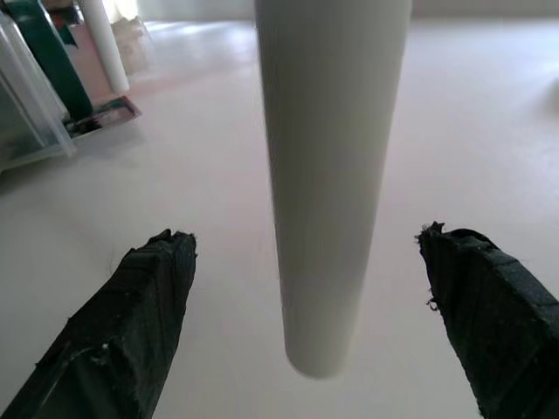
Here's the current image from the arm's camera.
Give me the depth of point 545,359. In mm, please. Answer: About 61 millimeters from the camera.
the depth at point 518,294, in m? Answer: About 0.065 meters.
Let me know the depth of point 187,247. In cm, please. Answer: Its depth is about 9.7 centimeters.
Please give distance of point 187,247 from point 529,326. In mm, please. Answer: Approximately 79 millimeters.
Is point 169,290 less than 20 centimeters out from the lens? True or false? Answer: True.
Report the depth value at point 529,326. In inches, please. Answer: The depth is 2.4 inches.
